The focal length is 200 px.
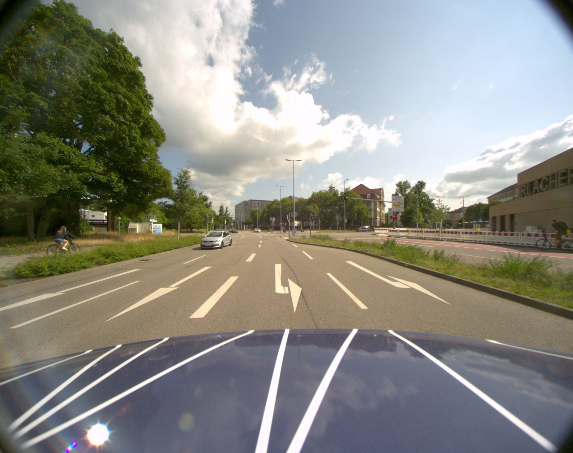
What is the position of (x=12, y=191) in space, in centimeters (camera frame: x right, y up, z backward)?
(-817, 111, -598)

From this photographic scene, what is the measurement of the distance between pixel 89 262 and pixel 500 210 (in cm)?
4299

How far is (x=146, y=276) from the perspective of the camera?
24.8 ft

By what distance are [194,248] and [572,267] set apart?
21.5m

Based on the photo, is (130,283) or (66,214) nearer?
(130,283)

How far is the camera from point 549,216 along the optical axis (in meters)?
18.5

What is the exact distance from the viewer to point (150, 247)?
492 inches

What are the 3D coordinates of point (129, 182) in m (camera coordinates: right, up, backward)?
(-14.73, 4.32, -18.70)

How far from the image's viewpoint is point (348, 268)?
789 cm

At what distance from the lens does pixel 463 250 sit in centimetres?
1297

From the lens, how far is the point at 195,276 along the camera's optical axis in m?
7.41

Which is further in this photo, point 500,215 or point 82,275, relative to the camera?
point 500,215

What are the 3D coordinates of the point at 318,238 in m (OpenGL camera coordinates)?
(3.39, -1.09, -22.06)

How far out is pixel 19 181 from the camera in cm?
577

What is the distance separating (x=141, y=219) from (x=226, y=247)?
38.6ft

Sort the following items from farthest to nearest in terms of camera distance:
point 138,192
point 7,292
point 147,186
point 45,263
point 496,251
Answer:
point 147,186 > point 138,192 > point 496,251 > point 45,263 > point 7,292

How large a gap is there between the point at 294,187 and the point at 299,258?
2277cm

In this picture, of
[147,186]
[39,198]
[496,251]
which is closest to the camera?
[39,198]

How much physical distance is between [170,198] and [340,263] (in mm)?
14999

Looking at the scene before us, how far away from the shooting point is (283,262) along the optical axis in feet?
32.2

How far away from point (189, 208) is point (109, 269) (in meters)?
9.22

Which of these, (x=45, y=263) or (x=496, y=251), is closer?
(x=45, y=263)

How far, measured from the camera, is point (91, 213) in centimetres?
7560
